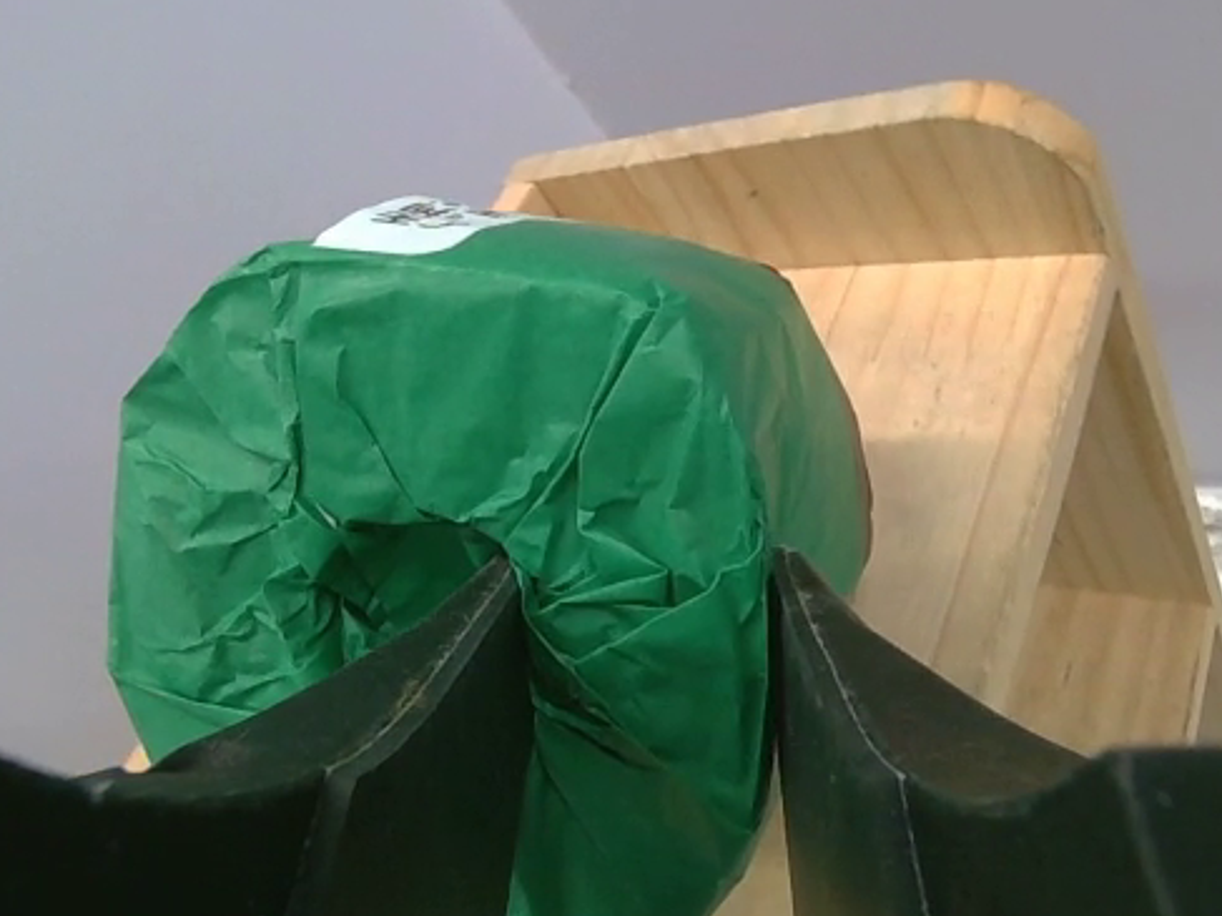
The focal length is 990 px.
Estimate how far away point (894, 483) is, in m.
0.255
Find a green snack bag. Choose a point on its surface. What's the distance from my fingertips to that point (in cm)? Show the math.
Where the fingertips would meet: at (654, 567), depth ≈ 14.9 cm
Green snack bag: at (425, 392), depth ≈ 12.8 cm
Ahead = object depth - fingertip depth = 12.8 - 14.9 = -2.1 cm
Right of the fingertips ≈ -2.9 cm
Down from the fingertips ≈ -2.5 cm
Straight-line distance = sqrt(ahead^2 + right^2 + down^2) = sqrt((-2.1)^2 + (-2.9)^2 + (-2.5)^2) = 4.4 cm
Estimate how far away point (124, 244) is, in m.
0.353
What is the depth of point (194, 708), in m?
0.143
